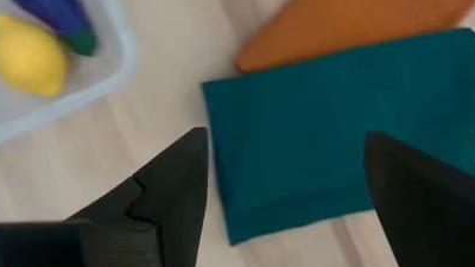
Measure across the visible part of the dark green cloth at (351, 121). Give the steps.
Real span ≈ 13.3 cm
Edges: (336, 53), (371, 207)
Span in pixels = √((371 − 336)² + (207 − 53)²) = 158 px
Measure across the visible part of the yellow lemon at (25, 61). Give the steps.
Real span ≈ 4.4 cm
Edges: (16, 88), (37, 26)
Span in pixels = √((37 − 16)² + (88 − 26)²) = 65 px
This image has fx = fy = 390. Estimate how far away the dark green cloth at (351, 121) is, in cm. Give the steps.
Depth = focal length × real span ÷ span in pixels = 390 × 13.3 ÷ 158 = 32.8 cm
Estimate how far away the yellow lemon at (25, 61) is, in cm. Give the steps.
Depth = focal length × real span ÷ span in pixels = 390 × 4.4 ÷ 65 = 26.4 cm
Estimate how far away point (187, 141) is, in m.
0.096
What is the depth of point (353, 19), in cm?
31.8
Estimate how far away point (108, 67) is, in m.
0.297
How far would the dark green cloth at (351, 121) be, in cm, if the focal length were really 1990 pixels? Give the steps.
Depth = focal length × real span ÷ span in pixels = 1990 × 13.3 ÷ 158 = 167.5 cm
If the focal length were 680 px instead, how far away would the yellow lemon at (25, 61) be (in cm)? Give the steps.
Depth = focal length × real span ÷ span in pixels = 680 × 4.4 ÷ 65 = 46.0 cm
